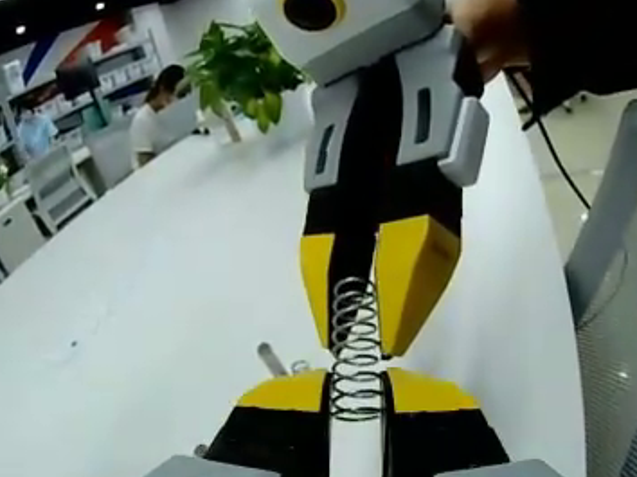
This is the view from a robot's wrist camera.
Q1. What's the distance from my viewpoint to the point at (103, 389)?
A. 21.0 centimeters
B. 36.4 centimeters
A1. B. 36.4 centimeters

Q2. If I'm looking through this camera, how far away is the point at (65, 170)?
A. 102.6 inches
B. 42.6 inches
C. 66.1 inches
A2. A. 102.6 inches

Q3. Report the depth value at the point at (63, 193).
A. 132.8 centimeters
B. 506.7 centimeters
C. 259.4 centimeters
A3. C. 259.4 centimeters

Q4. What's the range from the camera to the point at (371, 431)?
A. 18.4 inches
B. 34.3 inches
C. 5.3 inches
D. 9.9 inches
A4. D. 9.9 inches

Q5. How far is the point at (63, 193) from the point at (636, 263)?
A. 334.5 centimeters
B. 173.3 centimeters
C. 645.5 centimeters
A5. A. 334.5 centimeters

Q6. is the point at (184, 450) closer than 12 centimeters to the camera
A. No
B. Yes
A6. A. No

